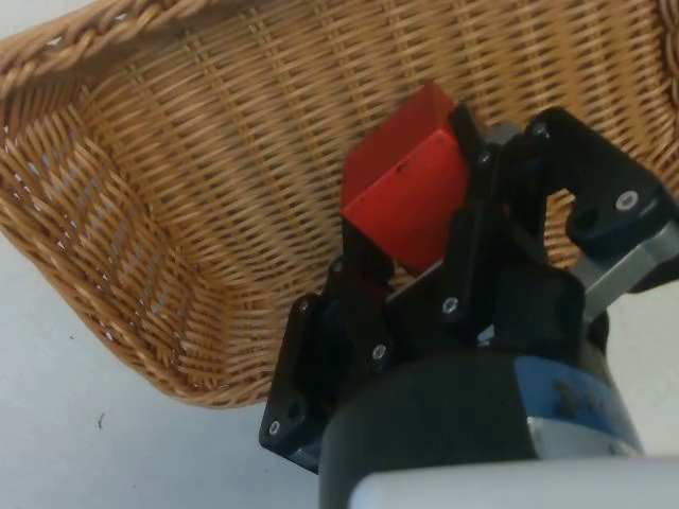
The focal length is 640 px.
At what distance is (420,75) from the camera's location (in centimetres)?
27.4

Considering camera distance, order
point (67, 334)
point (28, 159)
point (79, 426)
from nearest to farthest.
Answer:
1. point (28, 159)
2. point (67, 334)
3. point (79, 426)

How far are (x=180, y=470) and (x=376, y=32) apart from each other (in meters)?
0.32

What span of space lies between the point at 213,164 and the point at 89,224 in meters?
0.06

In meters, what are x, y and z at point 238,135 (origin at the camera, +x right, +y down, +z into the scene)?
(-0.046, -0.058, 0.285)

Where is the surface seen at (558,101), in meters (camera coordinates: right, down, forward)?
(0.095, -0.072, 0.285)

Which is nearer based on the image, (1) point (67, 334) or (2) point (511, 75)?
(2) point (511, 75)

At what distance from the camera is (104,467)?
0.44 metres

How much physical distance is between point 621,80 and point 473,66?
65 mm

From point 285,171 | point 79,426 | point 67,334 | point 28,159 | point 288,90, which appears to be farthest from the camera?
point 79,426

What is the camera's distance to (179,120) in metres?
0.28

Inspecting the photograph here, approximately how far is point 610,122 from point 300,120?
0.14 meters

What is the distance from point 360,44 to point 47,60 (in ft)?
0.39

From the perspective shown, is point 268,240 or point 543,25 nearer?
point 543,25

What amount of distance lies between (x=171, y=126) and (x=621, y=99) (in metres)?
0.20

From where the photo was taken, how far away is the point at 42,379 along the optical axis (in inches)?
15.32

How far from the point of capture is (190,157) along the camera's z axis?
0.950ft

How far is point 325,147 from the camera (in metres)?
0.29

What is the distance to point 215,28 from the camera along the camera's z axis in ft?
0.85

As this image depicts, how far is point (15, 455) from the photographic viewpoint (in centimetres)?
43.0

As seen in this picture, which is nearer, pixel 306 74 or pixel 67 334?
pixel 306 74

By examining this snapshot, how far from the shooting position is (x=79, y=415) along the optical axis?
40.8 centimetres

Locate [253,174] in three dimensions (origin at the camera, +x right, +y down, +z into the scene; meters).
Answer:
(-0.041, -0.042, 0.297)
